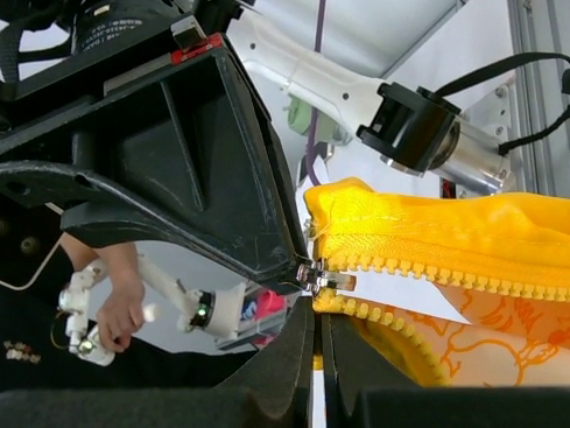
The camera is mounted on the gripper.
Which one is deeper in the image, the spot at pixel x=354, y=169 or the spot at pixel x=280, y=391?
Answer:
The spot at pixel x=354, y=169.
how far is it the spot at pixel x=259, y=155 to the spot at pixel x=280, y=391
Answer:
8.4 centimeters.
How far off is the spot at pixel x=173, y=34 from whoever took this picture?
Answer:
16.0 centimeters.
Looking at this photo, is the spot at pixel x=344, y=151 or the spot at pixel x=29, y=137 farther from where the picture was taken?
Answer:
The spot at pixel x=344, y=151.
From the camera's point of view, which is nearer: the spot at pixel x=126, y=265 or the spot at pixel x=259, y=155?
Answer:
The spot at pixel x=259, y=155.
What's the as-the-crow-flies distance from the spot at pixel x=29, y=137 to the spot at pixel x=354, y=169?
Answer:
71.5 centimeters.
